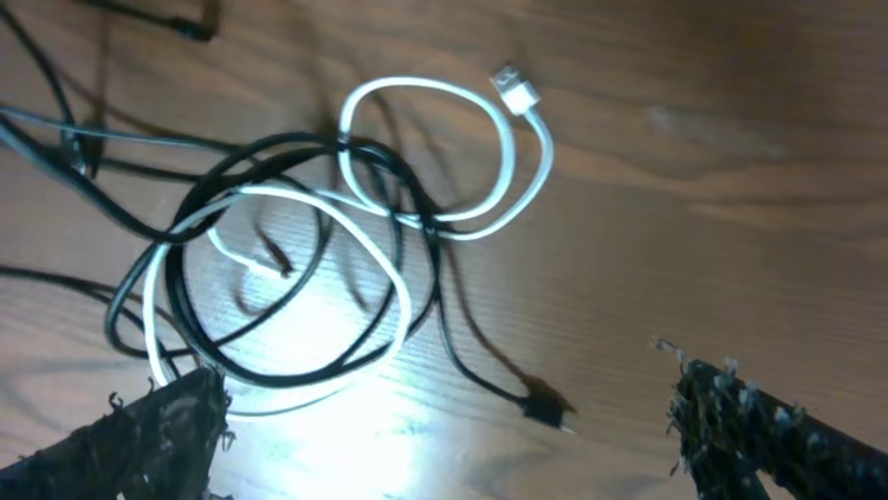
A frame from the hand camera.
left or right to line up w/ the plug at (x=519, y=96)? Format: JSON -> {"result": "right"}
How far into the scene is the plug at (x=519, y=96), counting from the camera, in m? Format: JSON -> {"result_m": 0.252}
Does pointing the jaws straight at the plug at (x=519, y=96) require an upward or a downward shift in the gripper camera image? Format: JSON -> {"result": "up"}
